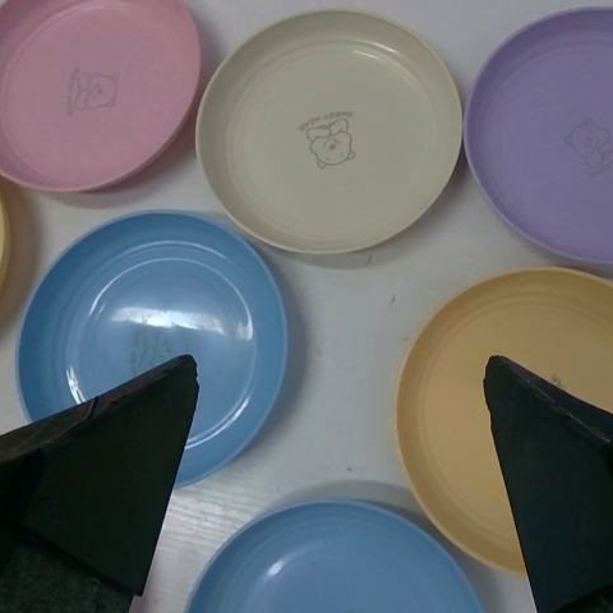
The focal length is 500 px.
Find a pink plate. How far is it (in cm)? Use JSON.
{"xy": [81, 88], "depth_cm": 41.4}
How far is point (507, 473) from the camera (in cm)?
12.8
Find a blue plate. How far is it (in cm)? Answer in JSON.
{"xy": [151, 287], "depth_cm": 37.9}
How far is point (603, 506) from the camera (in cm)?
7.8
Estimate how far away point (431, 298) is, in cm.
36.5
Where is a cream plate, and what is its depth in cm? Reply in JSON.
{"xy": [330, 124], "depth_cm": 39.1}
